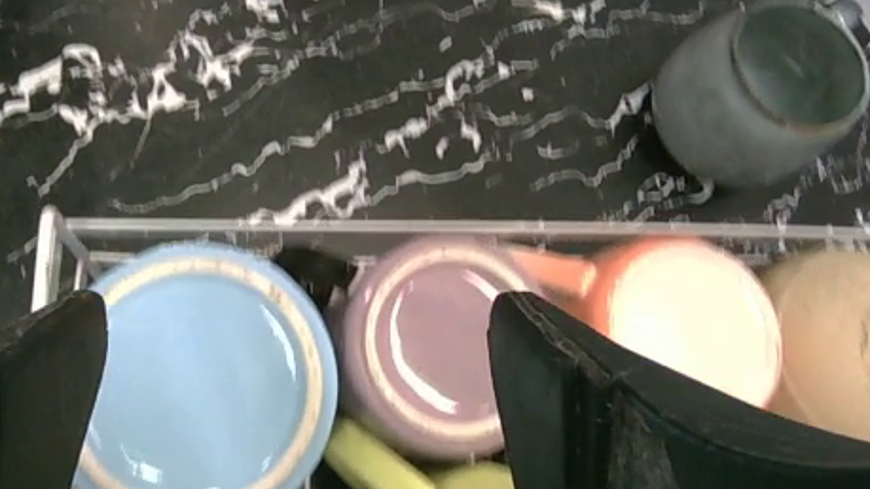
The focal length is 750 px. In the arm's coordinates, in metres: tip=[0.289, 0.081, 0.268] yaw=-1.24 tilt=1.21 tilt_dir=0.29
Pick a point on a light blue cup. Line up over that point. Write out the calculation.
Light blue cup: pixel (217, 398)
Spot straight below the gripper: (265, 377)
Offset right in the image: about -0.017 m
Offset up in the image: about -0.008 m
Image right, in the arm's axes = (cos(yaw), sin(yaw)) = (cos(-1.24), sin(-1.24)) = (0.325, -0.946)
Image up, in the arm's axes = (-sin(yaw), cos(yaw)) = (0.946, 0.325)
Move = offset right * image right + offset up * image up = -0.017 * (0.325, -0.946) + (-0.008) * (0.946, 0.325) = (-0.013, 0.013) m
Goal = tip + move = (0.289, 0.081) + (-0.013, 0.013) = (0.276, 0.094) m
Length of the move = sqrt((-0.013)^2 + 0.013^2) = 0.018 m
Already lined up (within 0.02 m)? 0.018 < 0.02, so yes
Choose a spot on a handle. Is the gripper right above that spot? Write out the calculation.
Handle: pixel (364, 461)
Spot straight below the gripper: (265, 377)
Offset right in the image: about 0.039 m
Offset up in the image: about -0.028 m
Image right, in the arm's axes = (cos(yaw), sin(yaw)) = (cos(-1.24), sin(-1.24)) = (0.325, -0.946)
Image up, in the arm's axes = (-sin(yaw), cos(yaw)) = (0.946, 0.325)
Move = offset right * image right + offset up * image up = 0.039 * (0.325, -0.946) + (-0.028) * (0.946, 0.325) = (-0.014, -0.046) m
Goal = tip + move = (0.289, 0.081) + (-0.014, -0.046) = (0.275, 0.035) m
Length of the move = sqrt((-0.014)^2 + (-0.046)^2) = 0.048 m
Lined up (within 0.02 m)? 0.048 >= 0.02, so no
